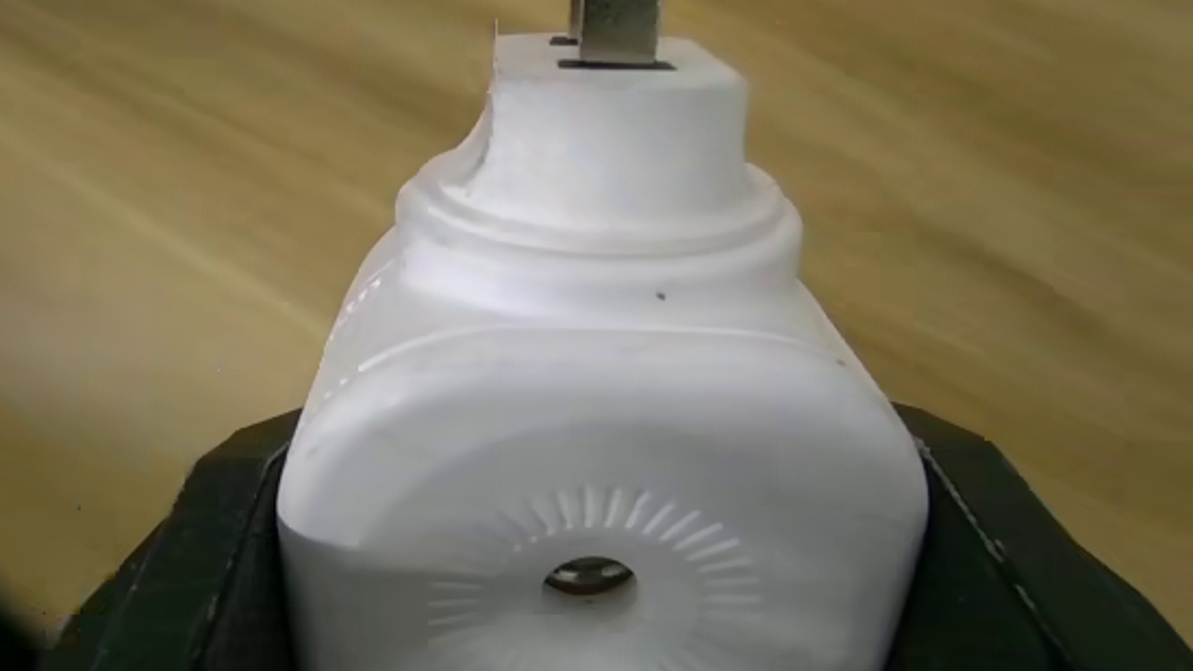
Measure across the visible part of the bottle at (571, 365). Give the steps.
Physical span ≈ 4.7 cm
Opposite edges: (281, 485), (795, 273)
Span in the image = √((795 - 281)² + (485 - 273)²) = 556 px
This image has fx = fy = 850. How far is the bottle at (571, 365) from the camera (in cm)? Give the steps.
Depth = focal length × physical span / span in the image = 850 × 4.7 / 556 = 7.2 cm
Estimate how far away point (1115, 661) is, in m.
0.058
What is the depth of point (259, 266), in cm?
18.3
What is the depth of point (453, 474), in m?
0.067
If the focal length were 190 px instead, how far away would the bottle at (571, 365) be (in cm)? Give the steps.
Depth = focal length × physical span / span in the image = 190 × 4.7 / 556 = 1.6 cm
